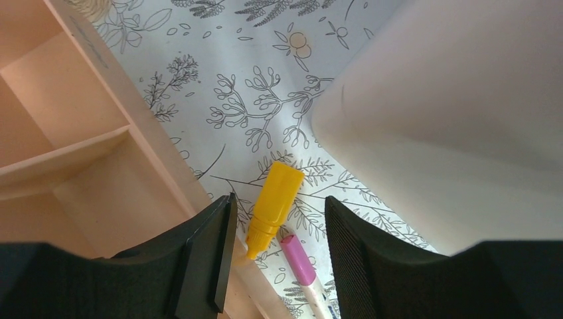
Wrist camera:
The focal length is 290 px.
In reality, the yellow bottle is 20 mm wide.
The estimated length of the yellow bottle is 60 mm.
